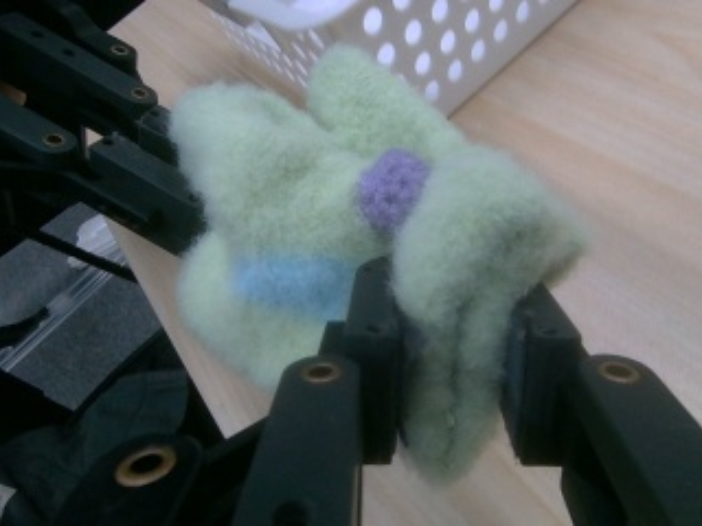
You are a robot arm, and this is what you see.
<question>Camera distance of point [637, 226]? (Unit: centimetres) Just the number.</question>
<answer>16.7</answer>
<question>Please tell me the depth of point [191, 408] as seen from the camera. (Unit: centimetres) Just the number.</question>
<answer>31.4</answer>
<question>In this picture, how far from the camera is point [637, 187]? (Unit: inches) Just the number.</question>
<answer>6.9</answer>
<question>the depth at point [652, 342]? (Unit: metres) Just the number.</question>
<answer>0.146</answer>
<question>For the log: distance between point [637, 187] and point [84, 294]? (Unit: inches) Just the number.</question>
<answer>56.3</answer>
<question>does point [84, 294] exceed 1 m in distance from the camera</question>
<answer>Yep</answer>
